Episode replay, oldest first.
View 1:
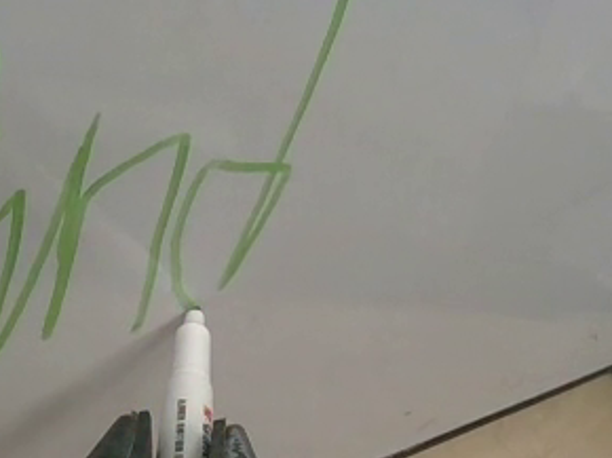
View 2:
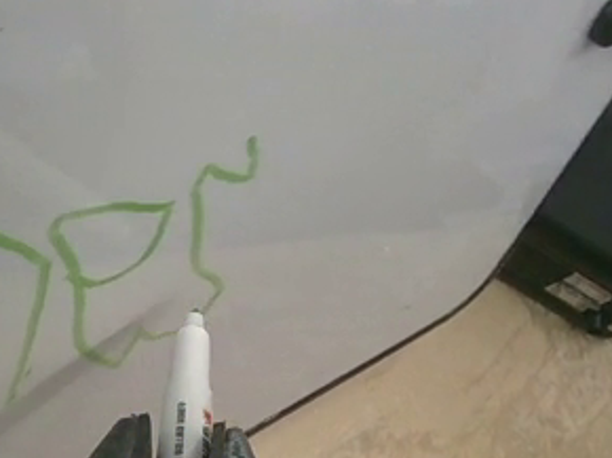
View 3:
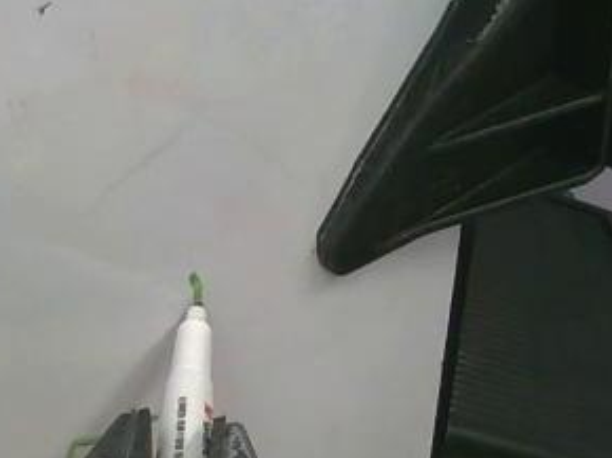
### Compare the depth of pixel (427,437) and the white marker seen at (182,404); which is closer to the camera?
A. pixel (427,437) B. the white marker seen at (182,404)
B

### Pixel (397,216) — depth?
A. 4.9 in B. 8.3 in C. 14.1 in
B

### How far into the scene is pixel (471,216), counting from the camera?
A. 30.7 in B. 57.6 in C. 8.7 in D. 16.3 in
C

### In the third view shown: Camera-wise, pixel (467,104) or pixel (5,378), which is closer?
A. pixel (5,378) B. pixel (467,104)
A

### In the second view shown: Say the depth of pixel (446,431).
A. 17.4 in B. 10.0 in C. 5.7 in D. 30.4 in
A

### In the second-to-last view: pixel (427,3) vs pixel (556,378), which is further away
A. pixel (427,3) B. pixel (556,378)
B

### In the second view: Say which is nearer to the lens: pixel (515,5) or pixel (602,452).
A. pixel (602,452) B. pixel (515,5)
B

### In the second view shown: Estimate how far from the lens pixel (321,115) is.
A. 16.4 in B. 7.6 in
B

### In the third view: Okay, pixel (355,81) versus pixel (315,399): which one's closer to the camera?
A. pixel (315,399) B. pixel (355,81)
B

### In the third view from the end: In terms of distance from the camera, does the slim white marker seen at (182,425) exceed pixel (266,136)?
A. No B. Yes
A

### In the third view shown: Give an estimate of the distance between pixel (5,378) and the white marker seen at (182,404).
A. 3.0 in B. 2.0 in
B

